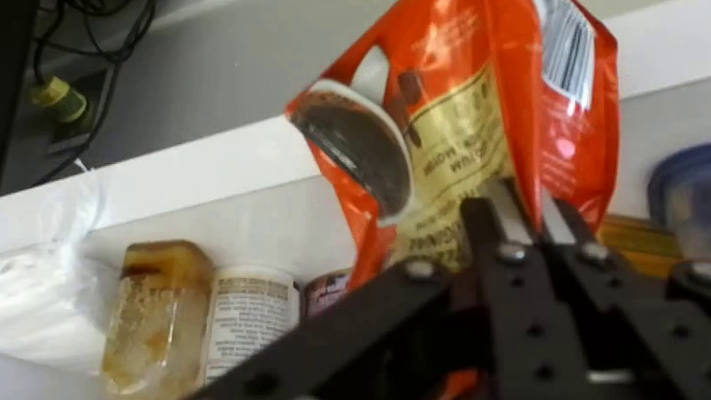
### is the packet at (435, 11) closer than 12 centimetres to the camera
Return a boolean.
False

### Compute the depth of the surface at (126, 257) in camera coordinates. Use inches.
Around 14.4 inches

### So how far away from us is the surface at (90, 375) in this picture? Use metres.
Around 0.435 metres

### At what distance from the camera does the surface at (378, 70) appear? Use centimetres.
Around 17.5 centimetres

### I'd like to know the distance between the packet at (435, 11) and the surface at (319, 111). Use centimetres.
Around 4.1 centimetres

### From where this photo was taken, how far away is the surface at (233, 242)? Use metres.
Around 0.359 metres

